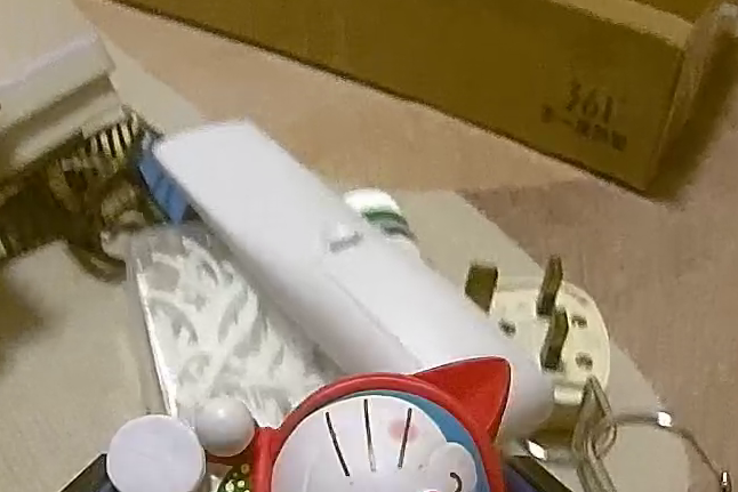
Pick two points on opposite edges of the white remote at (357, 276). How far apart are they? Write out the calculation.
Real span: about 3.8 cm
Edges: (300, 337), (396, 235)
Span in the image = sqrt((396 - 300)^2 + (337 - 235)^2) = 140 px
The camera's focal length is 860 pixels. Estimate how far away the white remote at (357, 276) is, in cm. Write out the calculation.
Distance from the camera = focal length * real span / span in the image = 860 * 3.8 / 140 = 23.3 cm
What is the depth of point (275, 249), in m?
0.229
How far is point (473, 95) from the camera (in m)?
0.356
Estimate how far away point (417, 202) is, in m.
0.322
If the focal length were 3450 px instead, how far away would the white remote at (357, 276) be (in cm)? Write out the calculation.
Distance from the camera = focal length * real span / span in the image = 3450 * 3.8 / 140 = 93.6 cm
